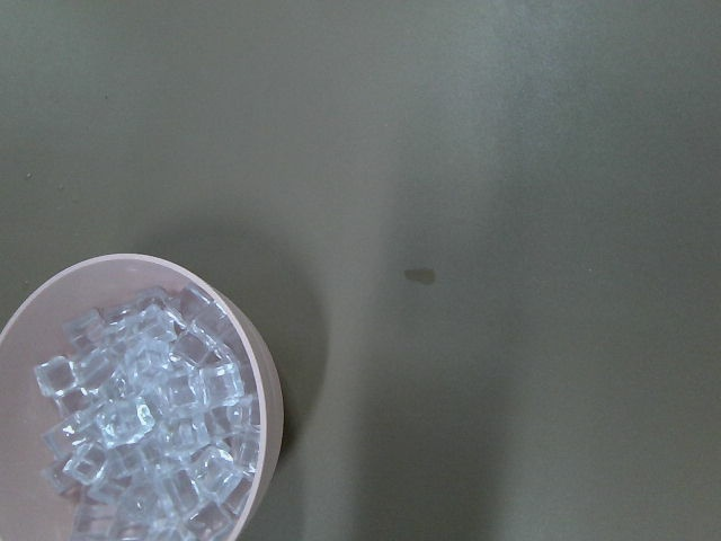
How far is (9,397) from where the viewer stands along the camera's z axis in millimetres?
343

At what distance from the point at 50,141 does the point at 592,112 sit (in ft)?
1.49

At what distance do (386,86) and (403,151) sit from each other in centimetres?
5.4

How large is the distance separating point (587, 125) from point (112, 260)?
317 mm

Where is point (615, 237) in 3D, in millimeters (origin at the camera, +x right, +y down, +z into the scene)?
(161, -20, 331)

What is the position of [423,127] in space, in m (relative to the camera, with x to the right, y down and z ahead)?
(0.044, -0.102, 0.376)

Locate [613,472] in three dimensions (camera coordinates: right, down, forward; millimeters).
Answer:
(150, 122, 311)

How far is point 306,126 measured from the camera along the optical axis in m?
0.40

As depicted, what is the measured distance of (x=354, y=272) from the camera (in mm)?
374

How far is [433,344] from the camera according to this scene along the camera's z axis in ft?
1.15

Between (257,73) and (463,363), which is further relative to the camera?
(257,73)

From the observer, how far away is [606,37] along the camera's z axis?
35.1 cm

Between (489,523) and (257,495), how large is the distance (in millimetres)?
148

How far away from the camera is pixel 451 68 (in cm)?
37.8

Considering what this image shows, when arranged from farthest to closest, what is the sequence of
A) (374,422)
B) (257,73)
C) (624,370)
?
1. (257,73)
2. (374,422)
3. (624,370)

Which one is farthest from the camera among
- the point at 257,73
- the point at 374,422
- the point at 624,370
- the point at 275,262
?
the point at 257,73

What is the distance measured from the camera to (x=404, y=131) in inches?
14.95

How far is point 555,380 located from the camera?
0.33 m

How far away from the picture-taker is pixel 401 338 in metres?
0.36

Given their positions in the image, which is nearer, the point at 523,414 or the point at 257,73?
the point at 523,414

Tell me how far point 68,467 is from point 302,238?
21.7 cm

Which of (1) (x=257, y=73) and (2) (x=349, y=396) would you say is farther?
(1) (x=257, y=73)

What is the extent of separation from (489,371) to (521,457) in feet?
0.18
